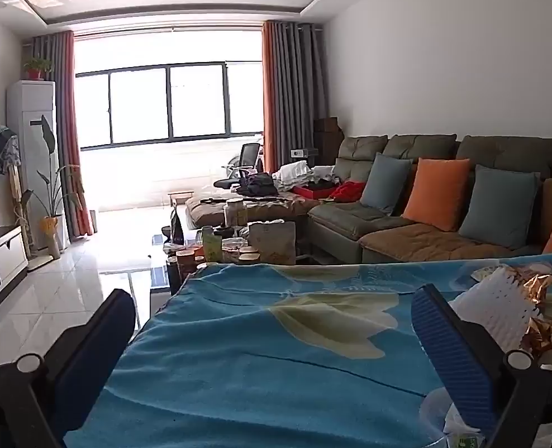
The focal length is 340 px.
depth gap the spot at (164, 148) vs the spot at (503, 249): 11.0ft.
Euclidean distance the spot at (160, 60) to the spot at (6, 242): 11.2ft.
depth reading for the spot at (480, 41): 5.2ft.
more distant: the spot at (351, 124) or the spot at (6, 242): The spot at (351, 124).
